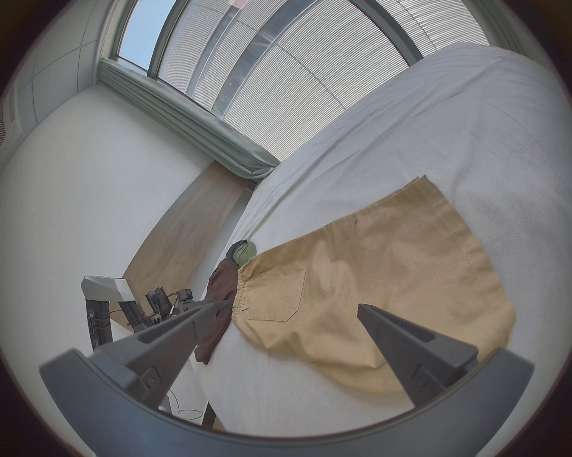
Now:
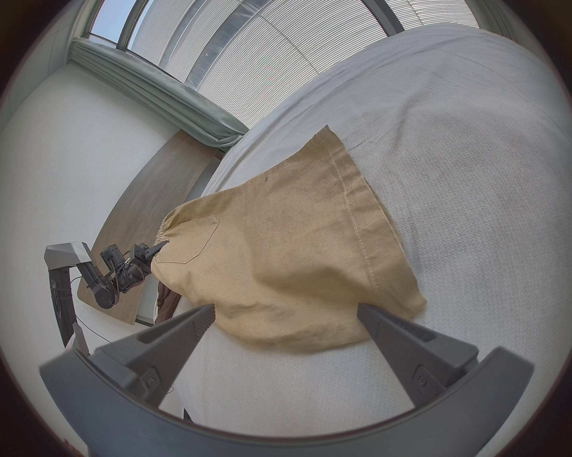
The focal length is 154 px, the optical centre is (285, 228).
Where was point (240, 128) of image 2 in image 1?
[272, 160]
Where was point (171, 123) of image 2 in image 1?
[205, 154]
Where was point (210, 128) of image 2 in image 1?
[243, 160]
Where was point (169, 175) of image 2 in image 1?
[205, 205]
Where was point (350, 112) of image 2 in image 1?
[401, 175]
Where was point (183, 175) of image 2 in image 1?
[218, 205]
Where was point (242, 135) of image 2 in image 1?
[274, 167]
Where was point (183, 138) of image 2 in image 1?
[217, 169]
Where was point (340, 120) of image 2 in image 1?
[392, 183]
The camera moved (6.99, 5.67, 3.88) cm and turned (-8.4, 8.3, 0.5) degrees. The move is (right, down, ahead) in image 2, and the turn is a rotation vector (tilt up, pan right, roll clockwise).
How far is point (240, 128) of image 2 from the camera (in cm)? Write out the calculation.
Match in image 1: (272, 160)
Lens distortion: too large to triangulate
Estimated depth ≈ 112.6 cm
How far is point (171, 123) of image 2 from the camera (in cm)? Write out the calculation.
Match in image 1: (205, 154)
Lens distortion: too large to triangulate
Estimated depth ≈ 98.1 cm
